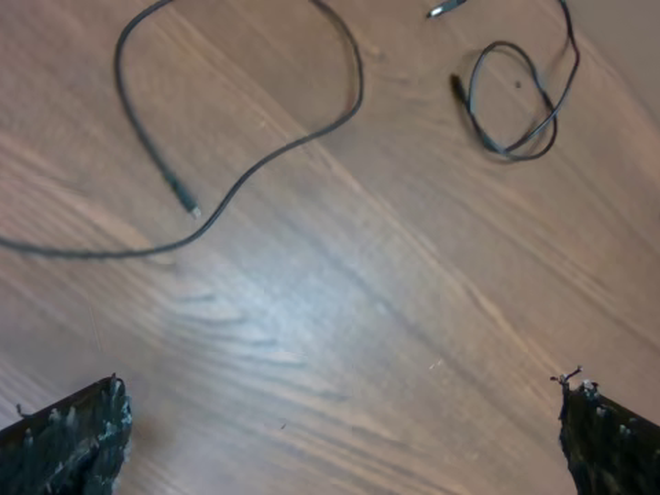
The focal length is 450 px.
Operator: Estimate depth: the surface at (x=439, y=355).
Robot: Depth: 42 centimeters.
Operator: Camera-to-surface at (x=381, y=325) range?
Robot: About 41 centimeters from the camera.
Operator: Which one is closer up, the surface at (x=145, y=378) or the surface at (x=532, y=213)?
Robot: Going with the surface at (x=145, y=378).
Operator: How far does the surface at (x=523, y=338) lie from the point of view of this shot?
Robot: I'd estimate 46 centimeters.
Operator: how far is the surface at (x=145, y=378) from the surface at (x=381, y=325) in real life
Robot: That's roughly 20 centimeters.
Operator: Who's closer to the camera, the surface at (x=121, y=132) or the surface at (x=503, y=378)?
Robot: I'd say the surface at (x=121, y=132).
